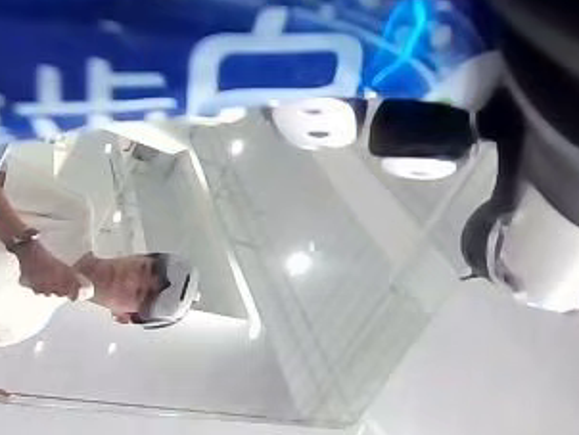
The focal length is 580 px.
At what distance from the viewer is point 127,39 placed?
8.6cm

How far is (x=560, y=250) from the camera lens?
5.25 inches

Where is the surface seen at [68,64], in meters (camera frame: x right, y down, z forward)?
(-0.030, -0.022, 0.086)

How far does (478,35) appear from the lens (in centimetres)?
7.1

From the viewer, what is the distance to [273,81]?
9.6cm

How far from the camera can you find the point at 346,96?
90mm

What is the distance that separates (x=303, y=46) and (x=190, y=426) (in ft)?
2.82

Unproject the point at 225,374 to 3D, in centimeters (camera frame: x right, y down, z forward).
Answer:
(-8.0, 20.9, 85.0)

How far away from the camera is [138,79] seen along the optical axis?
0.297 ft

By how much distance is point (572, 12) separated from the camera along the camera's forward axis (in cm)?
6.1

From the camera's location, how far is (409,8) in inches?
2.75

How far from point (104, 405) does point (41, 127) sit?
2.472ft

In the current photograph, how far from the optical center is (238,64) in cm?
9.0

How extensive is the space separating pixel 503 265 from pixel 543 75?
0.12 meters

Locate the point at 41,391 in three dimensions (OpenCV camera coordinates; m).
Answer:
(-0.262, 0.185, 0.728)
